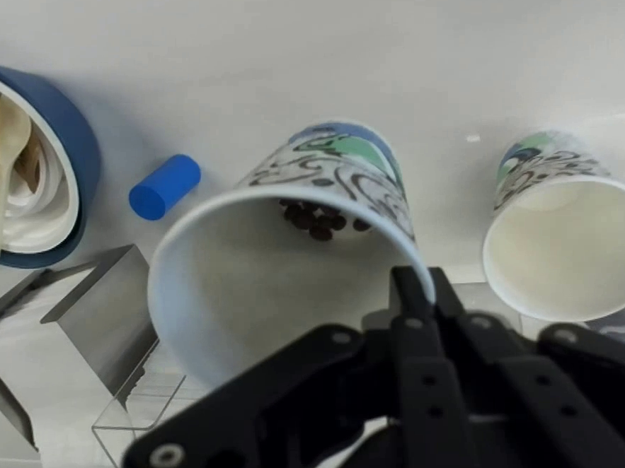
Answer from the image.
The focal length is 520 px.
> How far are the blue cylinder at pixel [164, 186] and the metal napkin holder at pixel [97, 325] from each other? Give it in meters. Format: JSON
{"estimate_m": 0.145}
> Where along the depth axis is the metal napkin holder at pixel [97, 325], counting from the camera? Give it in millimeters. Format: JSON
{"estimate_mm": 440}
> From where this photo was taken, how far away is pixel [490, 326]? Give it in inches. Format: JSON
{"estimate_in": 4.9}
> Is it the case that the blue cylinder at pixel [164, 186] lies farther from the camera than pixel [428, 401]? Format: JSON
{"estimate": true}
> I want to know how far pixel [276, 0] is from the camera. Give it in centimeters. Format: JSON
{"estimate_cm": 34.6}
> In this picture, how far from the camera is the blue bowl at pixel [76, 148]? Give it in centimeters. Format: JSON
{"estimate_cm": 39.6}
